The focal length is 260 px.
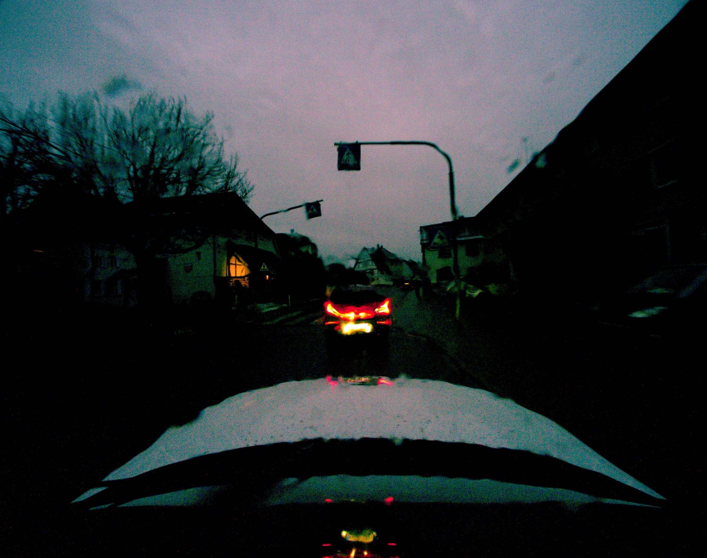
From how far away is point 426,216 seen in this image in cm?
897

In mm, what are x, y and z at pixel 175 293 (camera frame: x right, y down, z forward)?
(-14762, 1243, 21389)

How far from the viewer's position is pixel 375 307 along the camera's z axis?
6.44 m

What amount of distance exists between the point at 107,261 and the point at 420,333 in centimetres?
2782

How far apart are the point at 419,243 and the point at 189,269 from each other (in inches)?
775

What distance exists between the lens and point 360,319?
632 cm

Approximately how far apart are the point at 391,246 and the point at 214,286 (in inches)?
675

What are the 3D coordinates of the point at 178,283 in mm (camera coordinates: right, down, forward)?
(-14461, 510, 21293)

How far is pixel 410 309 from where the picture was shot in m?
13.0

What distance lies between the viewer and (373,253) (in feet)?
251

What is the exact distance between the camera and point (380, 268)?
237 ft

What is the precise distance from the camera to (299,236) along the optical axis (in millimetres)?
55598

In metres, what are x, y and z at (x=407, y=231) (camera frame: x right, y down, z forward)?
(1.69, -1.58, 9.15)

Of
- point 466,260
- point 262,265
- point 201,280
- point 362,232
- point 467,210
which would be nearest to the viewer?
point 362,232

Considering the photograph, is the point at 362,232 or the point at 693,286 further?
the point at 362,232

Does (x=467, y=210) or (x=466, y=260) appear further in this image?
(x=466, y=260)

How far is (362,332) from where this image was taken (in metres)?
6.26

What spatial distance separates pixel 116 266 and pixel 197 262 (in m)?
7.71

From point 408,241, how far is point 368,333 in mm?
4114

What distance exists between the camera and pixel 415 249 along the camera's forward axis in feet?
29.9

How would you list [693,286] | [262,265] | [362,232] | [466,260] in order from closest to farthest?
1. [693,286]
2. [362,232]
3. [262,265]
4. [466,260]

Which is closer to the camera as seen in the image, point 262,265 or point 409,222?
point 409,222

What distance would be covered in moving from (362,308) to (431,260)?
28887 millimetres
